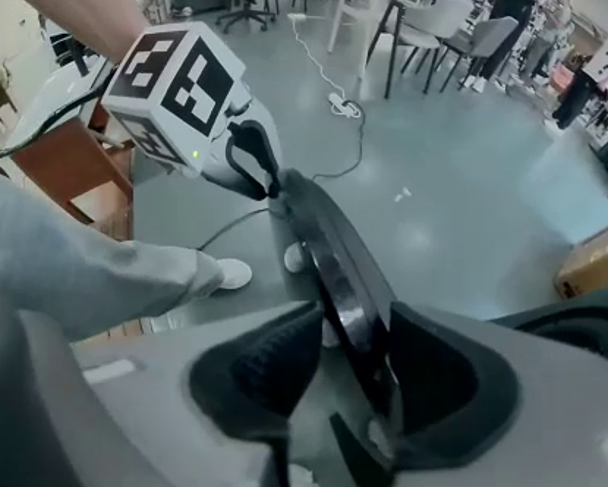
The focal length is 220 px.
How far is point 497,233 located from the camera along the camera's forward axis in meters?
0.880

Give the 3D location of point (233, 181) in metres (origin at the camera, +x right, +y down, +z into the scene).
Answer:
(-0.075, -0.062, 0.229)

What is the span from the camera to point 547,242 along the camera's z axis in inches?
33.25

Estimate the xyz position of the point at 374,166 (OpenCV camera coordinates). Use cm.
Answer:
(34.3, -37.9, 102.3)

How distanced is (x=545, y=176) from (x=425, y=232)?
134.9 centimetres

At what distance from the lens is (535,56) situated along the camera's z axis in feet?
4.204

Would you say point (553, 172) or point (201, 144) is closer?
point (201, 144)

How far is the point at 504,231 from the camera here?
88.5 centimetres

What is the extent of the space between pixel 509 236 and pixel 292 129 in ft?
4.299

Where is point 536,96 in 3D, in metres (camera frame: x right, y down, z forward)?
(3.223, -1.958, 1.601)

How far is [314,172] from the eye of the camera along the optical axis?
3.301 ft

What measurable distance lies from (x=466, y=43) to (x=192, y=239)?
2.233 meters

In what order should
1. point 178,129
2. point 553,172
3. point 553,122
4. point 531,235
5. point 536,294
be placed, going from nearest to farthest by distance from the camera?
1. point 178,129
2. point 536,294
3. point 531,235
4. point 553,172
5. point 553,122

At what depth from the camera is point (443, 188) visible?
0.980m

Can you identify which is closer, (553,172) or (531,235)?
(531,235)

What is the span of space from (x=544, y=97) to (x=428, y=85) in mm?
2762

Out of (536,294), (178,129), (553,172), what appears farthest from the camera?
(553,172)

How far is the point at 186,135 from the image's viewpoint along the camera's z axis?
0.468 ft

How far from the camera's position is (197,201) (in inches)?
36.95

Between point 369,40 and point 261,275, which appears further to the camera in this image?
point 369,40

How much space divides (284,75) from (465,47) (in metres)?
1.389

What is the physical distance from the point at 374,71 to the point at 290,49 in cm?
74.6

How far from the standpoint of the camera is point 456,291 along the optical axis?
2.602ft
